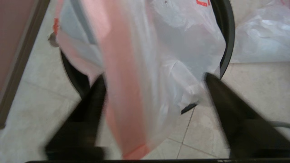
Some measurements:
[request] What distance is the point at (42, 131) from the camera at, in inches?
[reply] Approximately 20.2 inches
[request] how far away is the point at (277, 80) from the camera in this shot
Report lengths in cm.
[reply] Approximately 42.1 centimetres
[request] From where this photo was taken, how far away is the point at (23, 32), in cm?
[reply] Approximately 50.6 centimetres
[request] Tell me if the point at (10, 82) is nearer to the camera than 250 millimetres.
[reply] No
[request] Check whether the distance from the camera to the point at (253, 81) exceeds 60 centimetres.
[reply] No
